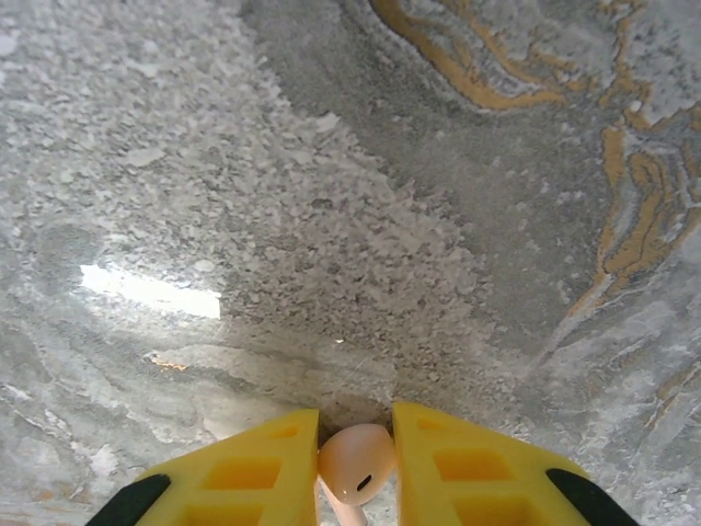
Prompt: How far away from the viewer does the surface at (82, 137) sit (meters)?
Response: 0.066

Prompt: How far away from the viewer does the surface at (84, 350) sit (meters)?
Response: 0.083

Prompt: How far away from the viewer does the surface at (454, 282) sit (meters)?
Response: 0.079

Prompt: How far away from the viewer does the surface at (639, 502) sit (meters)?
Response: 0.108

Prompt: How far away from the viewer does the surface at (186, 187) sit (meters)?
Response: 0.070

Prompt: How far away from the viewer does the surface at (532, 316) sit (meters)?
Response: 0.083

